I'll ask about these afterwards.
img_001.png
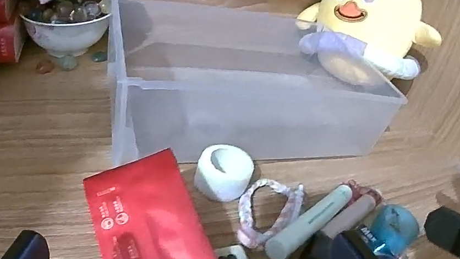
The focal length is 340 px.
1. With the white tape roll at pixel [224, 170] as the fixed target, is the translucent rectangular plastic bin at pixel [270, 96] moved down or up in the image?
down
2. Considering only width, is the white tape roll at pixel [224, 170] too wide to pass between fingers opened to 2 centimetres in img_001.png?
Yes
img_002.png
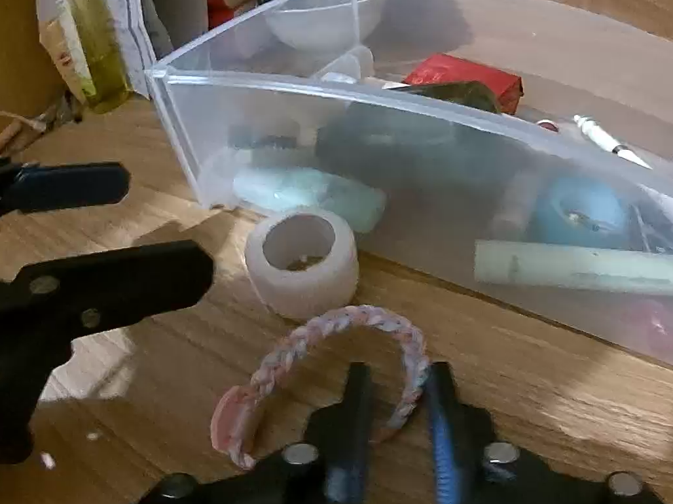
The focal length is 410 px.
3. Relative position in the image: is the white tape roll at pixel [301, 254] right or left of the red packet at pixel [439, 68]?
left
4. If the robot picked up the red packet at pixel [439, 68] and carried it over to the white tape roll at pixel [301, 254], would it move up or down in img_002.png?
down
